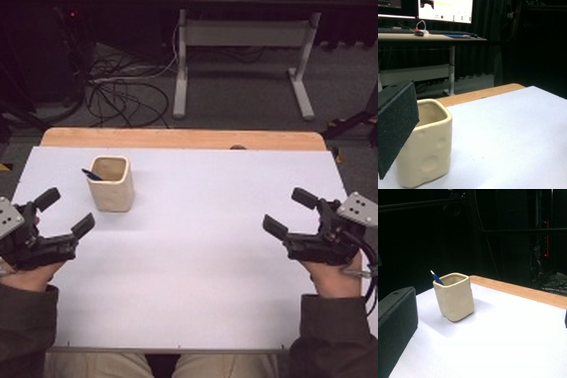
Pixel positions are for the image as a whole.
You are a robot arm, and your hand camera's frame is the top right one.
> what depth is the cup at (424,149) at
Give it in cm.
23.4
> Straight-line distance, the spot at (516,42) to the cup at (424,149) in cm?
145.0
> What is the depth value of the spot at (507,56) in cm?
157.7
> Can you tell if the spot at (413,136) is more than 10cm away from the camera?
yes
> Given the spot at (519,47) and the spot at (437,172), return the one farther from the camera.
spot at (519,47)
